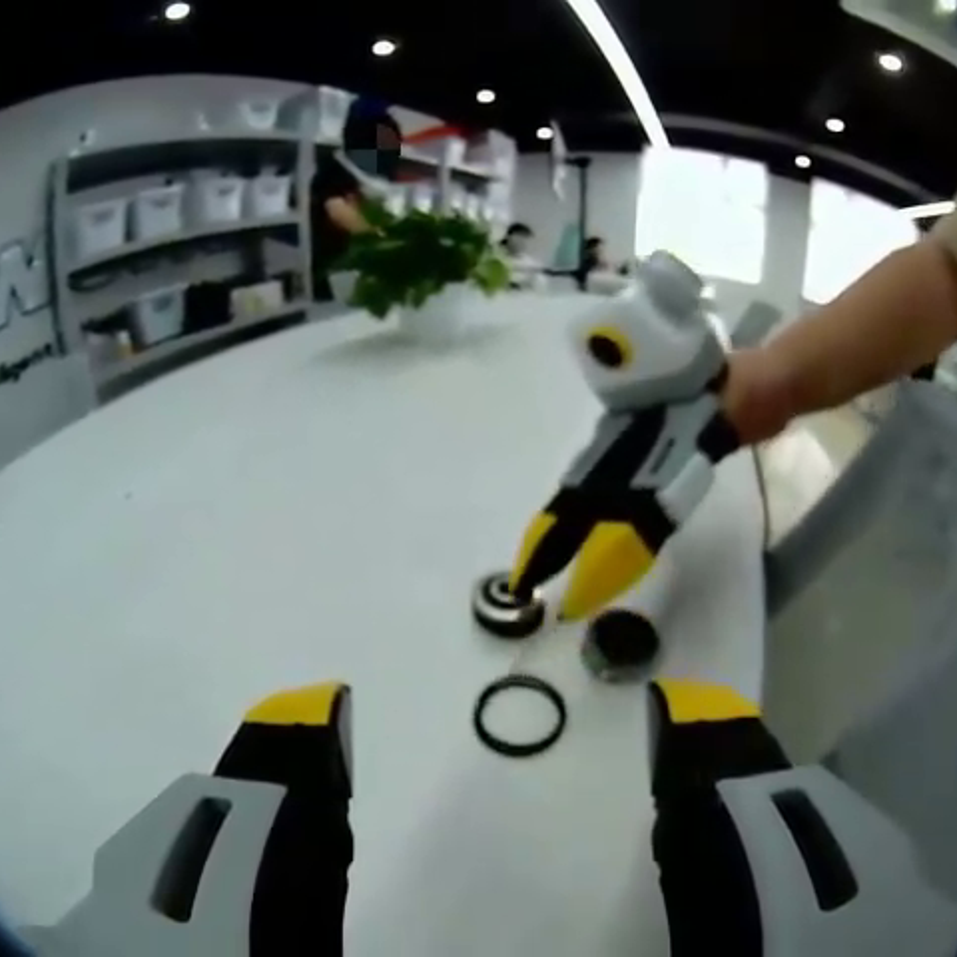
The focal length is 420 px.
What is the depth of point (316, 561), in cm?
28.4
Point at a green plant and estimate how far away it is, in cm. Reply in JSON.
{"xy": [417, 254], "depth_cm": 68.3}
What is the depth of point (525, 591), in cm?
22.0
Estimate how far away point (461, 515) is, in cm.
33.2
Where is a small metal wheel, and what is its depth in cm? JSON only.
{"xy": [509, 619], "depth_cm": 22.4}
